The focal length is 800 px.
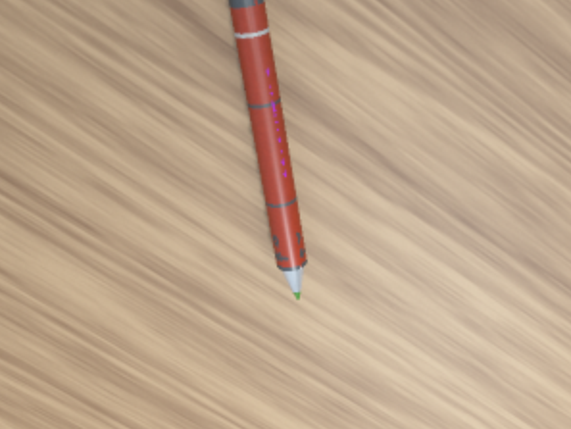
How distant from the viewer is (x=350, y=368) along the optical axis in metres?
0.210

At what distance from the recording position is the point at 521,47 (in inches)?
6.73

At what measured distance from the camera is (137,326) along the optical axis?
20.5cm

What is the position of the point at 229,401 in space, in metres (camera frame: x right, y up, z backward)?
(-0.015, -0.049, -0.216)

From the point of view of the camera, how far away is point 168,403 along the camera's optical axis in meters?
0.216

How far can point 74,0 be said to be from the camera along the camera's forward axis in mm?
168

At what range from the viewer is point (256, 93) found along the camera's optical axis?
0.554 ft

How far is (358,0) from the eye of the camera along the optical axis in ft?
0.547

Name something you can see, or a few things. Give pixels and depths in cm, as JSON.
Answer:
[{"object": "pen", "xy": [254, 50], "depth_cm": 16.5}]

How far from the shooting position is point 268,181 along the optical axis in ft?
0.586
